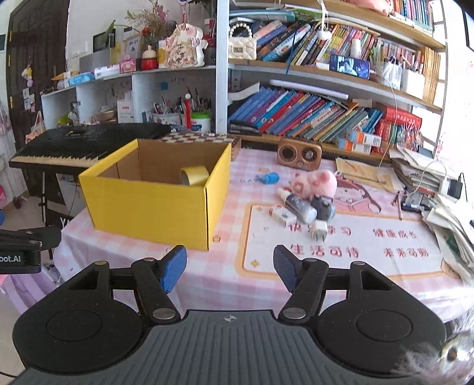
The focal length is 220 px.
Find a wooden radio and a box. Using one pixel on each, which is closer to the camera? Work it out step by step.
Wooden radio: at (296, 154), depth ≈ 64.5 cm
Box: at (134, 195), depth ≈ 32.1 cm
Comparison: 32.1 < 64.5
Answer: box
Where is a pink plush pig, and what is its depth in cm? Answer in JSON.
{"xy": [323, 181], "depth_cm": 46.1}
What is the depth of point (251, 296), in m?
0.309
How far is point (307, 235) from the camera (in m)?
0.398
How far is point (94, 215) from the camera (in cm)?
36.6
